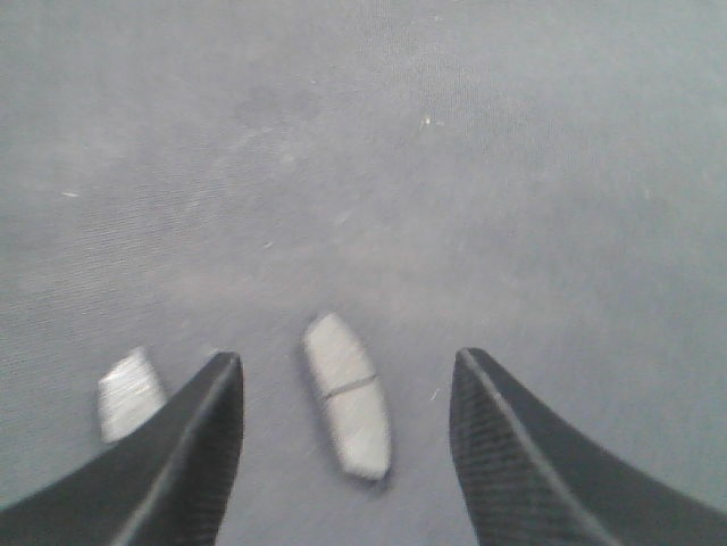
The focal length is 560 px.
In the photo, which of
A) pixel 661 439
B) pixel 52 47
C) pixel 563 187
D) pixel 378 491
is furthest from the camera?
pixel 52 47

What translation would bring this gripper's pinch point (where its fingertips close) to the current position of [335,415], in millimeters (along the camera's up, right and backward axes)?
(-68, -6, -210)

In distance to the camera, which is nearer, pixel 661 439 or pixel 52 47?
pixel 661 439

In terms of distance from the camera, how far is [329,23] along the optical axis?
50.8cm

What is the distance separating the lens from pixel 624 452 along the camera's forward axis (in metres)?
0.342

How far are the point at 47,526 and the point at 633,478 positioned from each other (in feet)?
0.235

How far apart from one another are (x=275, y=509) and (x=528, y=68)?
0.405m

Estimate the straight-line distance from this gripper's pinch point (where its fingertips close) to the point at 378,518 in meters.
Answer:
0.232

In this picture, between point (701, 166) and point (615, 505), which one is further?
point (701, 166)

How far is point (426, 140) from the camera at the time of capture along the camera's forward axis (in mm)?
449

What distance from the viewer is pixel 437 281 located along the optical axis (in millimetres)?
389

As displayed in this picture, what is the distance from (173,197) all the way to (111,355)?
12.0 cm

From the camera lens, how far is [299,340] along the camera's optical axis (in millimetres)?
363

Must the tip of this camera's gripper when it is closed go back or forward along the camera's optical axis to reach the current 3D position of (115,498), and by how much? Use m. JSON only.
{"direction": "back", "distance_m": 0.054}

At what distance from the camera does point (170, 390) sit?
0.343m

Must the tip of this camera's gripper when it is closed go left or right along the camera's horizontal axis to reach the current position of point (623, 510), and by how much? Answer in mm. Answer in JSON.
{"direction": "right", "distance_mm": 32}

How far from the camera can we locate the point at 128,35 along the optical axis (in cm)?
48.6

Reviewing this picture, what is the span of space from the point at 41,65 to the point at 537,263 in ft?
1.387

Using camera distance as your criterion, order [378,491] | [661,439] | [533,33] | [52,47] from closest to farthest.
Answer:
[378,491] < [661,439] < [52,47] < [533,33]

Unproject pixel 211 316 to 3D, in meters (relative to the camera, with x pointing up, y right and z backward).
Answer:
(-0.045, -0.087, -0.367)

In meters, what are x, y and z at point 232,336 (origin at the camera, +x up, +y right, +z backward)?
(-0.057, -0.073, -0.362)

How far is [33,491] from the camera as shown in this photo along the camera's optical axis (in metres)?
0.314

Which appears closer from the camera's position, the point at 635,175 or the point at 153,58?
the point at 635,175

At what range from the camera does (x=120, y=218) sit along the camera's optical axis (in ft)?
1.308

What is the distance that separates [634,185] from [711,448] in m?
0.195

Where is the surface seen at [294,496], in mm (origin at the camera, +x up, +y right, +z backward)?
(-141, -29, -319)

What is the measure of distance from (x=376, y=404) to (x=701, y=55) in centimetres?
45.1
